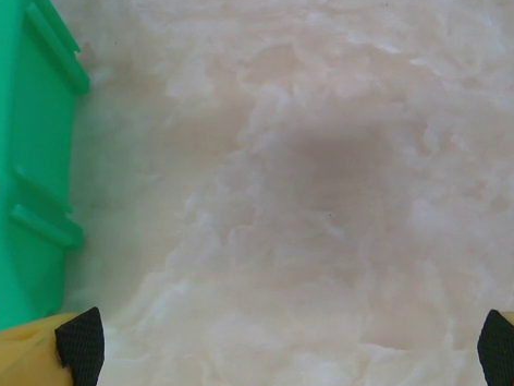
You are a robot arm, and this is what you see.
For the next grasp on the green bin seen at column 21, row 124, shift left or shift right? Return JSON. -> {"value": "left"}
find the forward offset of the green bin from the fingertips along the tool axis
[cm] Return JSON. -> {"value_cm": 9.5}
Up or down, in the image from the gripper's camera, to point the fingers at the green bin? Return JSON. -> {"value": "up"}
